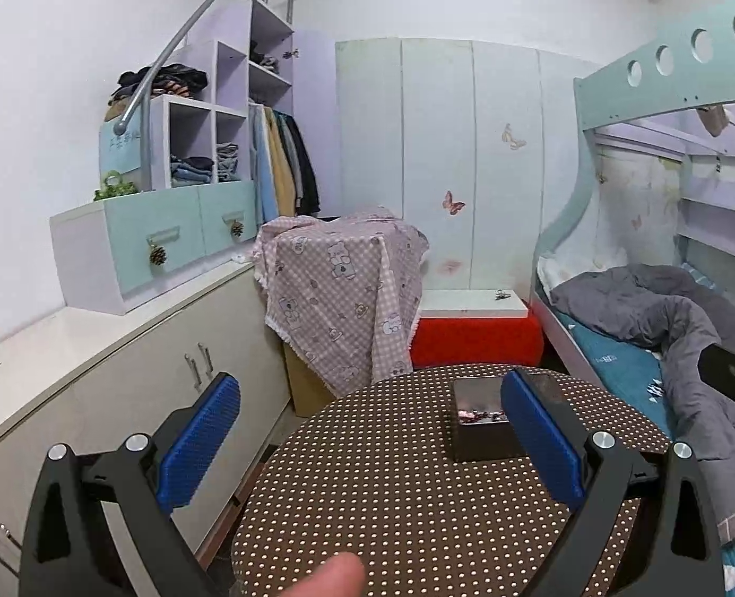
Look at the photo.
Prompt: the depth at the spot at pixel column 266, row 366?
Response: About 122.4cm from the camera.

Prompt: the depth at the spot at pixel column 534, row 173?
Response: About 154.3cm from the camera.

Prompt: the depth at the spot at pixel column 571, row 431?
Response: About 7.0cm from the camera.

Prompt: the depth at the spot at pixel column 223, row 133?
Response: About 114.7cm from the camera.

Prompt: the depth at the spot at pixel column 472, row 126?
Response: About 151.8cm from the camera.

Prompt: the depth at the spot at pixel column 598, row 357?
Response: About 98.3cm from the camera.

